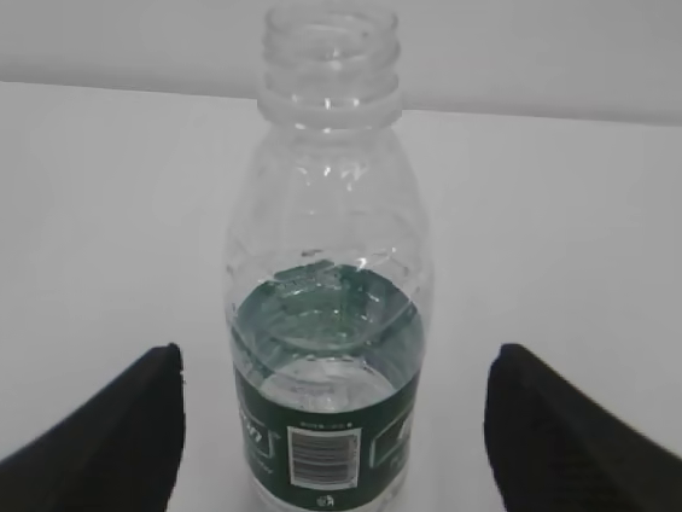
Along the approach axis only, how far from the fingertips to the bottle? Use a full sentence. The forward distance from the fingertips along the gripper's axis to the bottle is 1.2 in.
Need the vertical delta between the gripper's pointing axis and the bottle in end-effector coordinates. Use a full sentence. In the gripper frame, the vertical correction needed to align with the bottle is 0.1 in up.
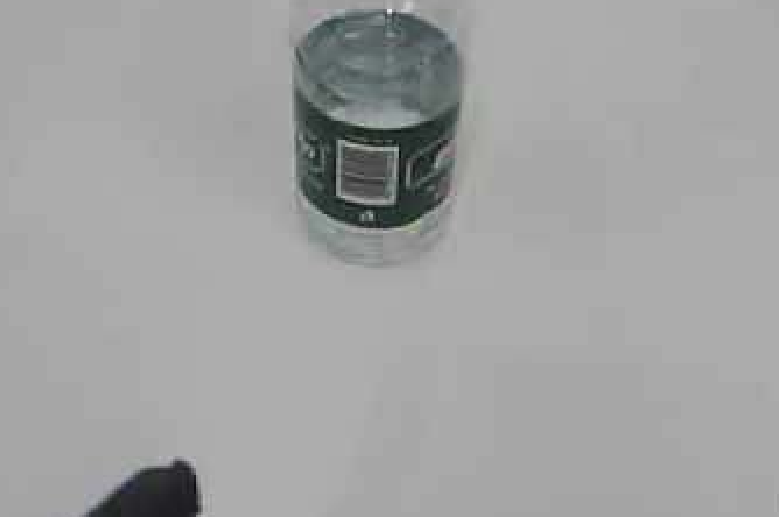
Along the approach axis only, how far from the fingertips to the bottle? Use a full sentence. The forward distance from the fingertips along the gripper's axis to the bottle is 10.1 in.
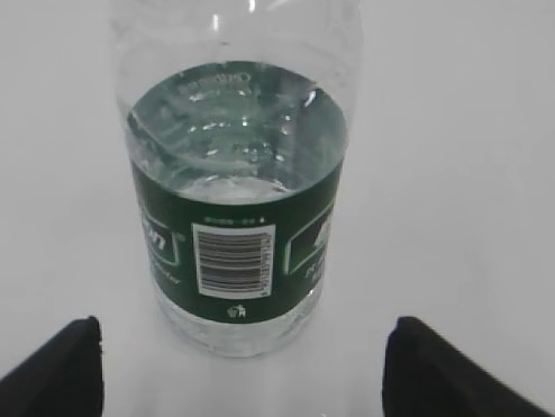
Along the approach axis only, how far from the fingertips to the bottle? Use a full sentence. The forward distance from the fingertips along the gripper's axis to the bottle is 9.7 in.
